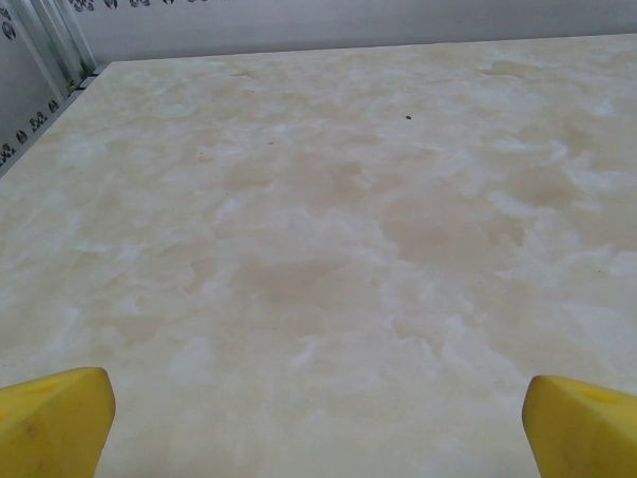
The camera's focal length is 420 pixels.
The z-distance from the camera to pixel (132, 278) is 21 cm.
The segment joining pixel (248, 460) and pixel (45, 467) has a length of 9 cm.
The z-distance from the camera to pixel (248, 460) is 15 cm.
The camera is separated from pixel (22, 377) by 18 cm.
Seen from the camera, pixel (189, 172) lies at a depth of 27 cm.
